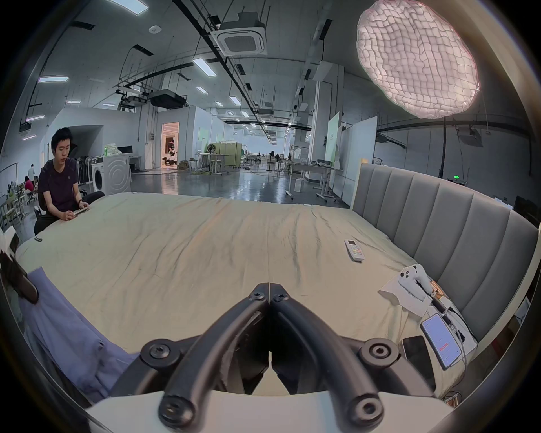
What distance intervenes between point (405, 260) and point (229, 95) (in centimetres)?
792.6

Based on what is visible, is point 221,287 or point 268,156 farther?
point 268,156

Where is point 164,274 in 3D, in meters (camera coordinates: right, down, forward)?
(-0.278, 0.151, 0.342)

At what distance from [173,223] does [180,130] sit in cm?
723.8

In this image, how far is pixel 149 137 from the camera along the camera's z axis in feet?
17.178

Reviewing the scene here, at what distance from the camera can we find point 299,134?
6.349 m

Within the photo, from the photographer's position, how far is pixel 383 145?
637.6 centimetres

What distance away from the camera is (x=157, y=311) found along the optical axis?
0.786 feet

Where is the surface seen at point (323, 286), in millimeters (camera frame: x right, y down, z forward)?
(140, 183, 382)

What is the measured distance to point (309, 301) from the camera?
13.08 inches

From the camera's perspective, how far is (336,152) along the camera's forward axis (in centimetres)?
342.7

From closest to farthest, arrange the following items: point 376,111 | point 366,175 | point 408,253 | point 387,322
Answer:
point 387,322
point 408,253
point 366,175
point 376,111

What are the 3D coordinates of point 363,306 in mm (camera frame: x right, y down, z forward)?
(227, 219, 311)

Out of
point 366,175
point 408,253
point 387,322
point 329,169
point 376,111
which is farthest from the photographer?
point 376,111

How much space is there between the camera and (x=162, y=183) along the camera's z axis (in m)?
3.754

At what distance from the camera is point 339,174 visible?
11.949 feet

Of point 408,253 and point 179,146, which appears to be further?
point 179,146

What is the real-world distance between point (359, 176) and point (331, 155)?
3.059 m

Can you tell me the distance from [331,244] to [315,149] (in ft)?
18.169

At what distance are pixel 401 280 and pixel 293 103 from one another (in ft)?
26.278

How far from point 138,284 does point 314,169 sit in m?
3.337

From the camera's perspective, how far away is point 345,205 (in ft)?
10.314

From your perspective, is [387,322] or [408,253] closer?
[387,322]
